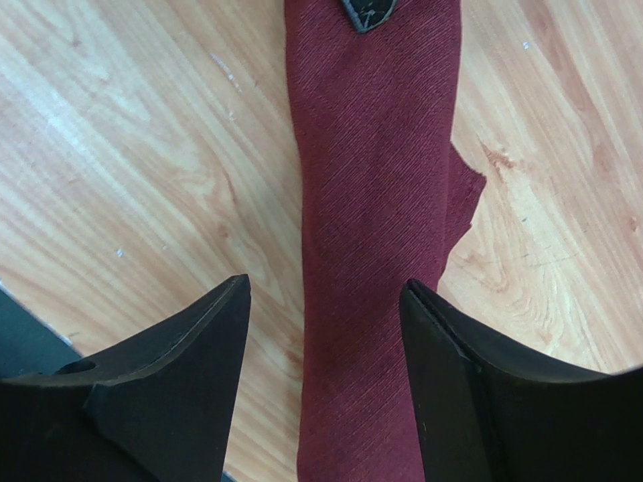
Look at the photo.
Question: By how much, and which way, is the cloth at x=391, y=185 off to the side of the gripper? Use inches.
Answer: Best guess: 1.0 inches to the right.

Question: In gripper-forward terms, how far away is the cloth at x=391, y=185 from the tips? Use inches.
Answer: 1.4 inches in the pointing direction.

